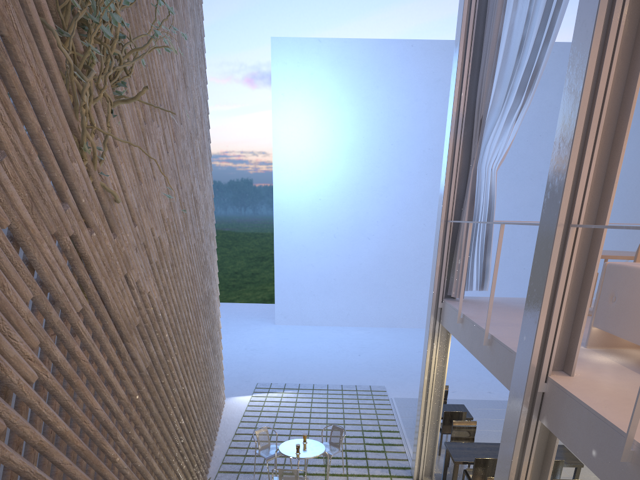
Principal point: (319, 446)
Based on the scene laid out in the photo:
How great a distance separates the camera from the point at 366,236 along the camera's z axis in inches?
359

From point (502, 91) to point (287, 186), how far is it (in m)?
6.49

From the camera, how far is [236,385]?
20.6 ft

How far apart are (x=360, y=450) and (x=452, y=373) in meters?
2.96

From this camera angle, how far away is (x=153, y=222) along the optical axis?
231 cm

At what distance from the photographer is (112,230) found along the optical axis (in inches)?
69.5

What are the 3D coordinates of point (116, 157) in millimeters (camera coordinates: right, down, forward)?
(-703, -998, 1777)

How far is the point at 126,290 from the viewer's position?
188 cm

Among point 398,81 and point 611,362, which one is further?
point 398,81

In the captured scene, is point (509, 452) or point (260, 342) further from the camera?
point (260, 342)

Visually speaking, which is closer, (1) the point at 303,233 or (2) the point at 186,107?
(2) the point at 186,107

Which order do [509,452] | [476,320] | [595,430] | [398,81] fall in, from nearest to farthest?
[595,430], [509,452], [476,320], [398,81]

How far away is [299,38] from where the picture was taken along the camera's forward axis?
7975 mm

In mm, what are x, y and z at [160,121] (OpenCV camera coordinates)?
(-794, -1618, 2558)

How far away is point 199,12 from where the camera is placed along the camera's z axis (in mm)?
4080

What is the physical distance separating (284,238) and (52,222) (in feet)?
28.0

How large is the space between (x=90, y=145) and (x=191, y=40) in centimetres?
286

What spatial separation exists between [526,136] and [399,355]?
4.35m

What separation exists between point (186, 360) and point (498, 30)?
2.48 m

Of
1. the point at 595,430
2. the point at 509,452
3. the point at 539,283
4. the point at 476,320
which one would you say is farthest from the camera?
the point at 476,320

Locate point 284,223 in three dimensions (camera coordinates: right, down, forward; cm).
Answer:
(-63, -393, 905)

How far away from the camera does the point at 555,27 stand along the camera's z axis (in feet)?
9.57

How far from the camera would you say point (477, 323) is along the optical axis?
8.81 feet
